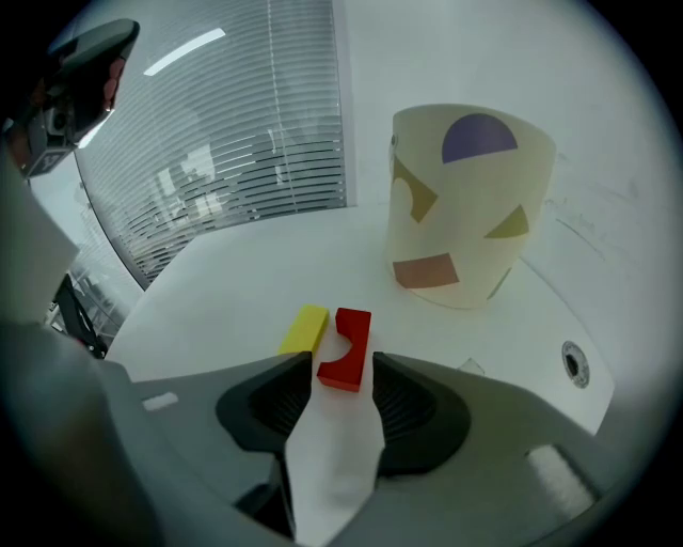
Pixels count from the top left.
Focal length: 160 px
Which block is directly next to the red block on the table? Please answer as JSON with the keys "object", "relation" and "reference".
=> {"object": "yellow block", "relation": "next to", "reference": "red block"}
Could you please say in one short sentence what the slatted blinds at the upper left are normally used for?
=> They are normally used to control light and give privacy at a window.
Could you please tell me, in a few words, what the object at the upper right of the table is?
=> A cream container with coloured shapes
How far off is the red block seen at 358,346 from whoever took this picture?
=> 4.5 inches
